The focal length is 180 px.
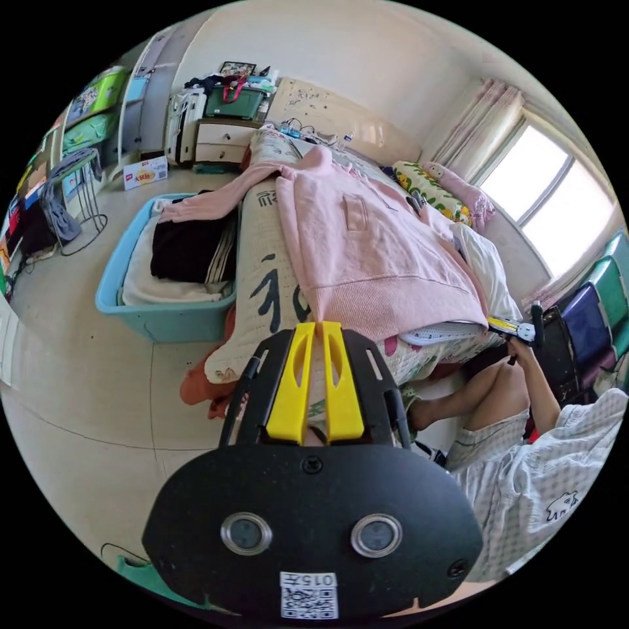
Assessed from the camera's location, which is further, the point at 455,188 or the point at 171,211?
the point at 455,188

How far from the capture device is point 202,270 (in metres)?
0.43

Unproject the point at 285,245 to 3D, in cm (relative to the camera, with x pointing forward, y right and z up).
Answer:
(24.2, -4.6, 10.4)

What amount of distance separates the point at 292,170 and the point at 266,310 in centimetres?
39.6

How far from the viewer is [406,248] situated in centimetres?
28.7

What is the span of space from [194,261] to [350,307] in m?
0.46

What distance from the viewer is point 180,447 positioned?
1.245 ft

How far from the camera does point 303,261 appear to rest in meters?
0.21

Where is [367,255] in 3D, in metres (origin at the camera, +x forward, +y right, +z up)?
(0.256, 0.072, 0.095)

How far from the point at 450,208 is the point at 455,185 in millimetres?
397

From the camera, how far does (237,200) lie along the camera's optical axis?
0.41 m

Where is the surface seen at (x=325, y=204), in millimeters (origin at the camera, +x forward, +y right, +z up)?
(294, 12, 208)

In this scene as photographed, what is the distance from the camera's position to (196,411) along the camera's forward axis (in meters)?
0.46

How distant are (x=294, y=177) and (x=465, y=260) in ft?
2.16

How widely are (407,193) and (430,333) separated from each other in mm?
1713

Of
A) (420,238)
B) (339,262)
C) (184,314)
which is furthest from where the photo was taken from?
(420,238)

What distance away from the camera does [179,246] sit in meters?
0.40

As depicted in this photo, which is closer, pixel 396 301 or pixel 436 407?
pixel 396 301

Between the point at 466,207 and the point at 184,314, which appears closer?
the point at 184,314

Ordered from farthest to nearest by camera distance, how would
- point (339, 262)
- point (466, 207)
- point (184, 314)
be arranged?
point (466, 207) > point (184, 314) > point (339, 262)

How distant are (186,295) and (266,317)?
1.140ft

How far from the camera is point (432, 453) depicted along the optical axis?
1.288 feet

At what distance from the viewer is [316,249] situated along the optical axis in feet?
0.73
